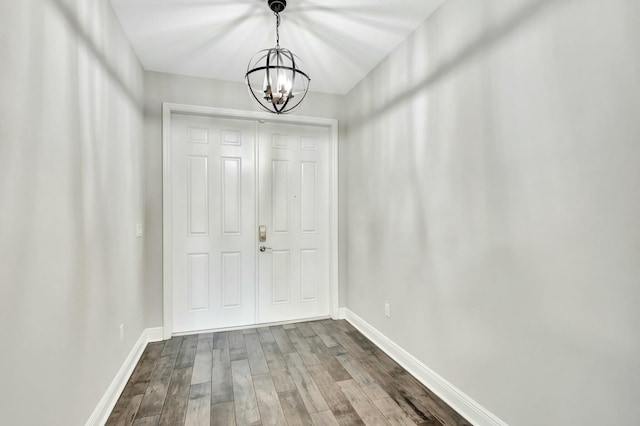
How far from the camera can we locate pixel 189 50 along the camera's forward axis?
2736mm

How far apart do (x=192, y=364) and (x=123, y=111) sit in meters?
2.07

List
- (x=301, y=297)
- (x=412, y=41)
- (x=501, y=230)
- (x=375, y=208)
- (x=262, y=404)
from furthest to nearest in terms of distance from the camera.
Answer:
(x=301, y=297) → (x=375, y=208) → (x=412, y=41) → (x=262, y=404) → (x=501, y=230)

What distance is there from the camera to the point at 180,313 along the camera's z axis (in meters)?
3.24

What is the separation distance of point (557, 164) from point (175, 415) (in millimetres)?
2495

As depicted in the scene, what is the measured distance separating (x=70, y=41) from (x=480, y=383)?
2.83 metres

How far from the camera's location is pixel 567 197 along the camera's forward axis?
138cm

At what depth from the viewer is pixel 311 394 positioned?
218cm

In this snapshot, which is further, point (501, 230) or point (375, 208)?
point (375, 208)

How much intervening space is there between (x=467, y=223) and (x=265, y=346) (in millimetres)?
2093

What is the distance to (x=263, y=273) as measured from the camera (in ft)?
11.5

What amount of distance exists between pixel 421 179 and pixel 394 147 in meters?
0.48

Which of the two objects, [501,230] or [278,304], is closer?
[501,230]

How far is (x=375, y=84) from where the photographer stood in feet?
9.95

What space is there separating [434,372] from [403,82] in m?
2.20

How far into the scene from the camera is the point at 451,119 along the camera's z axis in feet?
6.73

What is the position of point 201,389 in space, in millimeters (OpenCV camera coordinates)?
(-836, 1246, 2246)

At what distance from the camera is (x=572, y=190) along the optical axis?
136 centimetres

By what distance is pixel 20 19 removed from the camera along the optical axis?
117 cm

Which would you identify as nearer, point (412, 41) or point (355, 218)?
point (412, 41)

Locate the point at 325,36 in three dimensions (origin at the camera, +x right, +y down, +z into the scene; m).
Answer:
(0.04, -1.39, 2.51)

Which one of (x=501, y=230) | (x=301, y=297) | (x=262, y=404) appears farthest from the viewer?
(x=301, y=297)

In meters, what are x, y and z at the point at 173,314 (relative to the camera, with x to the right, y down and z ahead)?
(-1.48, 1.02, 3.21)
